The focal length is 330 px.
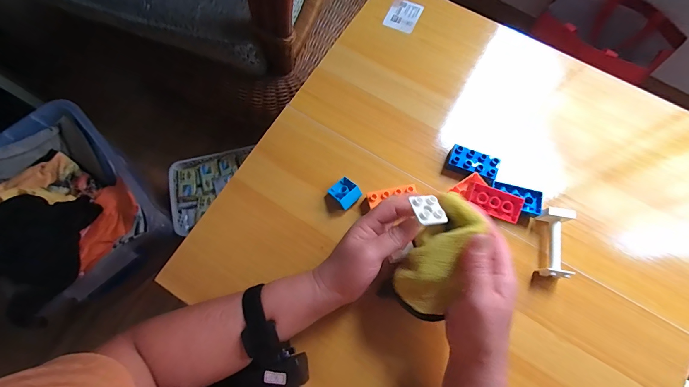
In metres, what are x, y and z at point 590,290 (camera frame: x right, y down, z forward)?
(0.303, 0.120, 0.402)

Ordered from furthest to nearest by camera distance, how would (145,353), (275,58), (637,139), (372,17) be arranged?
(637,139) > (275,58) > (372,17) > (145,353)

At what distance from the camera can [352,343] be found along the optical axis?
15.29 inches

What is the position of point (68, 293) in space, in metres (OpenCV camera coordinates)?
(-0.548, 0.200, 0.648)

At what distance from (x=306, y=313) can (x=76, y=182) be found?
0.714 metres

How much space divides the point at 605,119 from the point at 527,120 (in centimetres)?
33.3

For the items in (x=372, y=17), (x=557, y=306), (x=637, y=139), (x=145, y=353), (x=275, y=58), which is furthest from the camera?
(x=637, y=139)

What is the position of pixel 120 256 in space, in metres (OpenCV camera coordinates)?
(-0.459, 0.130, 0.668)

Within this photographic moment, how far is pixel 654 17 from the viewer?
76.5 cm

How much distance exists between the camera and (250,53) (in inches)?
24.71

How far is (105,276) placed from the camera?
2.201 ft

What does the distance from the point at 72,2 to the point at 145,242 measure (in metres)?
0.508

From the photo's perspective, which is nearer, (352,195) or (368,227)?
(368,227)

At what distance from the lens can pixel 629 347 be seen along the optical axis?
383 millimetres

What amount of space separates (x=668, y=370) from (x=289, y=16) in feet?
2.329

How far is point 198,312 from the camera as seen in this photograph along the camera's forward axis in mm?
348

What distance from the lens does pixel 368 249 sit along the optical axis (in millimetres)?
319

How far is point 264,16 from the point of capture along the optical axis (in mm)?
556

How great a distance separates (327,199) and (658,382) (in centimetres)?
43.3

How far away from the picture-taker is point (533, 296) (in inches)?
15.69

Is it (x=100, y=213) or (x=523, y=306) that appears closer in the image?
(x=523, y=306)

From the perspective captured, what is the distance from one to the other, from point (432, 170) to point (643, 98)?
125.5 cm

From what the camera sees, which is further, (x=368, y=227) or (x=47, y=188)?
(x=47, y=188)
